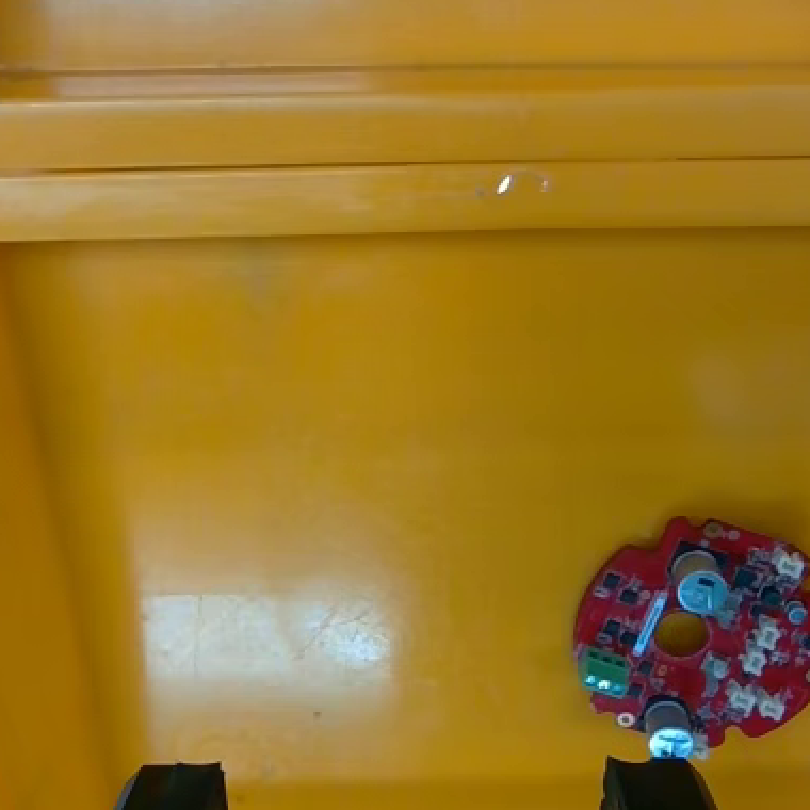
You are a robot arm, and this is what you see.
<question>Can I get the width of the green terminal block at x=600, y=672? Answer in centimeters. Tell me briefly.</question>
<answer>Roughly 1.8 centimeters.</answer>
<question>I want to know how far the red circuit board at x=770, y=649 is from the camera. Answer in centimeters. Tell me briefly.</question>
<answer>About 29.2 centimeters from the camera.</answer>
